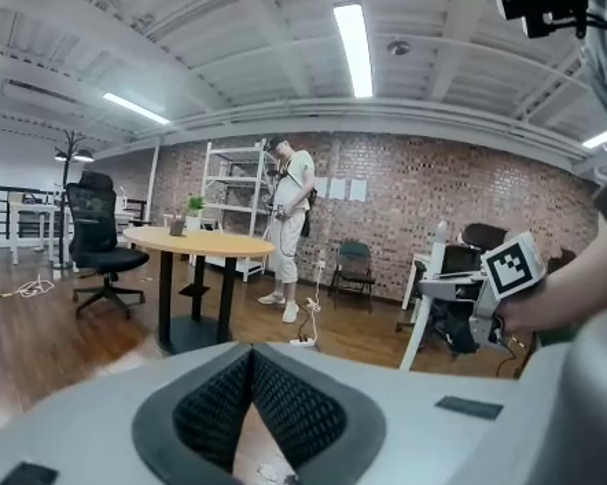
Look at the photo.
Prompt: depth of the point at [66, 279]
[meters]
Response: approximately 1.907 m

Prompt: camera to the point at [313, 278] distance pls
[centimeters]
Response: approximately 466.2 cm

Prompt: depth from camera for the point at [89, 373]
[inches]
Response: approximately 35.7 in

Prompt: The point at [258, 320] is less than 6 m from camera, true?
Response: yes

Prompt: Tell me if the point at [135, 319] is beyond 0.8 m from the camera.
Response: yes

